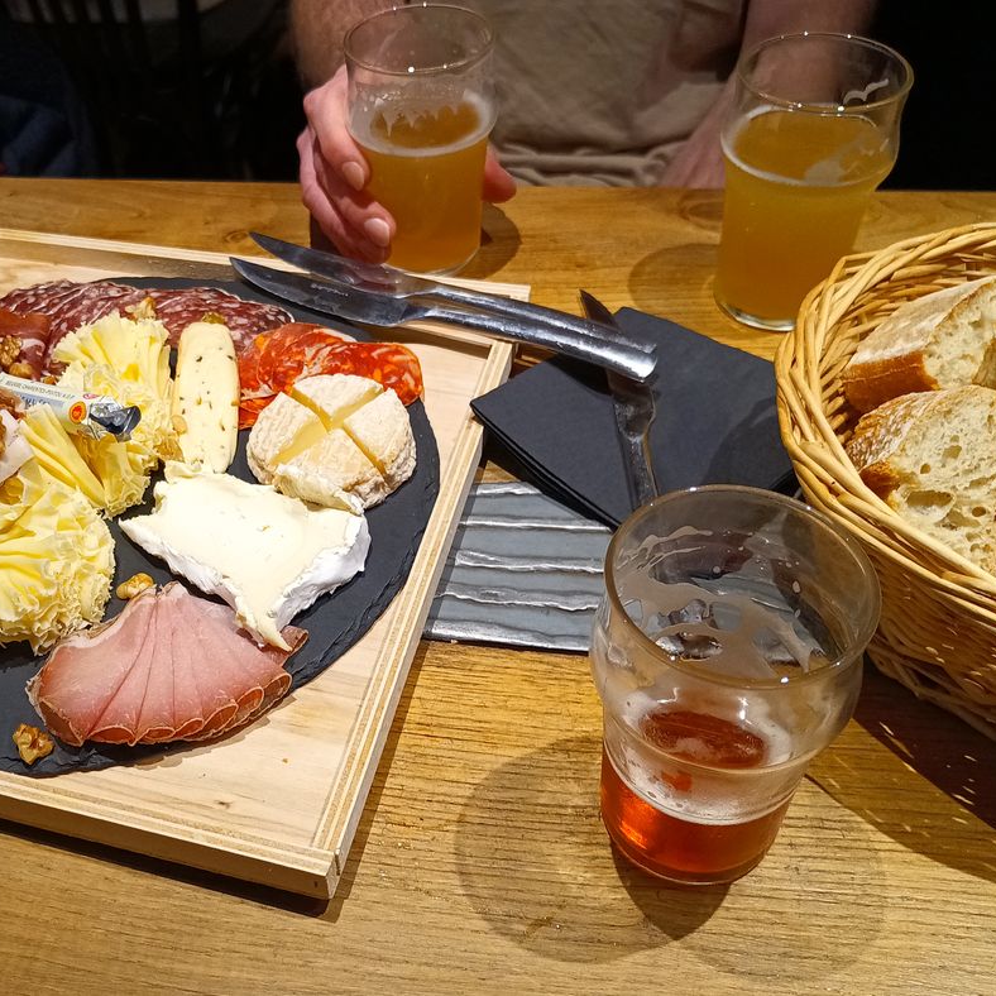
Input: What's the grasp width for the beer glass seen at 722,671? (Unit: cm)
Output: 7.6 centimetres
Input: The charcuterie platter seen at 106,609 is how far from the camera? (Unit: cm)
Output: 48.9 centimetres
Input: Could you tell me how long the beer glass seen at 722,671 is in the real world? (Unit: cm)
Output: 11.5 centimetres
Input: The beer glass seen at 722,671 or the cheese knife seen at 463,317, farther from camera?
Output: The cheese knife
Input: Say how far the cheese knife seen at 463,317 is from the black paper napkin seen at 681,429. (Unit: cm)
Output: 10.9 centimetres
